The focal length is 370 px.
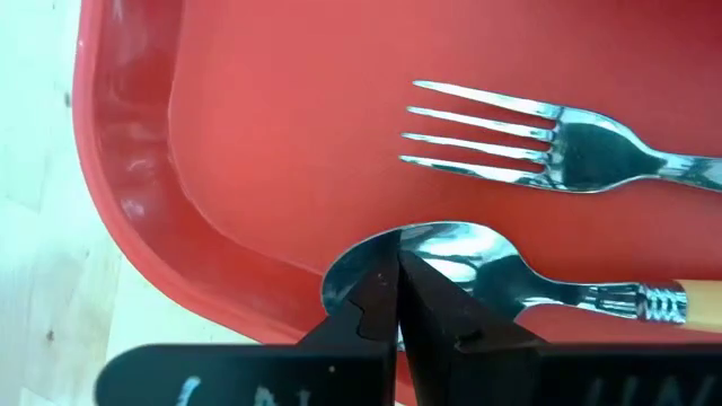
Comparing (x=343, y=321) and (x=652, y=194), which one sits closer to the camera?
(x=343, y=321)

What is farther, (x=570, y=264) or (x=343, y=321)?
(x=570, y=264)

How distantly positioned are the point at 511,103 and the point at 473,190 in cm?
3.2

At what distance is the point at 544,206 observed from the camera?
0.409 ft

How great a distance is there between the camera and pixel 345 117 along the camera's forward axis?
0.133m

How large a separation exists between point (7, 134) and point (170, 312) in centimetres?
11.8

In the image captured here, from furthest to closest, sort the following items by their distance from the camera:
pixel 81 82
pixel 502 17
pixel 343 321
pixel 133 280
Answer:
pixel 133 280 > pixel 81 82 > pixel 502 17 > pixel 343 321

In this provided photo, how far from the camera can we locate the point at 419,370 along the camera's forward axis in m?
0.080

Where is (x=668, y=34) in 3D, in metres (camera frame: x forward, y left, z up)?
(0.107, -0.091, 0.051)

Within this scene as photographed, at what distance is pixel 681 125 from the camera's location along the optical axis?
0.111 m

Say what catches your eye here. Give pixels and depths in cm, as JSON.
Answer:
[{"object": "fork", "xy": [542, 134], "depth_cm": 12.1}]

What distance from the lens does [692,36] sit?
10.6 cm

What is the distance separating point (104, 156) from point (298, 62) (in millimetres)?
88

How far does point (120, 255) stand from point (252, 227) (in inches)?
2.74

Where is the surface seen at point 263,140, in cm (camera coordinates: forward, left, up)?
(14.4, 4.0, 2.6)

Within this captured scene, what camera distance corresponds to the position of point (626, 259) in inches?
4.74

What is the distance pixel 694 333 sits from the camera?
0.118 meters

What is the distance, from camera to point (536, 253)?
5.00 inches
